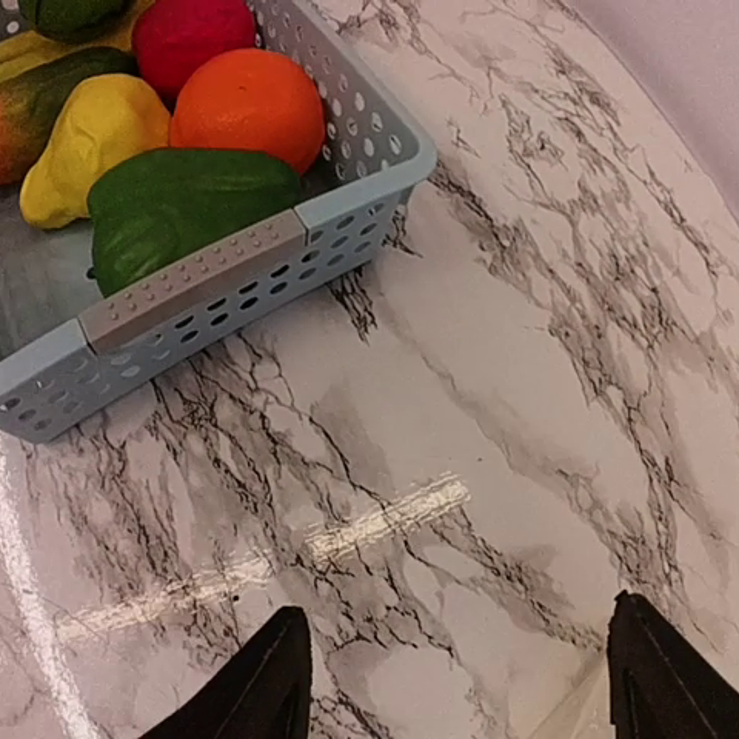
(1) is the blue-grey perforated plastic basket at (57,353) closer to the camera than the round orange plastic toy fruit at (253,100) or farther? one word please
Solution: closer
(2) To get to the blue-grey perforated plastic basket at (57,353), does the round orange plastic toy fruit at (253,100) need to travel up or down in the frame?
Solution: down
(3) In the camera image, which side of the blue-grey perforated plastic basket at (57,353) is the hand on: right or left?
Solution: right
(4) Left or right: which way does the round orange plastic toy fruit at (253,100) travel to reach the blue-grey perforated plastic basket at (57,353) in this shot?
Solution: left
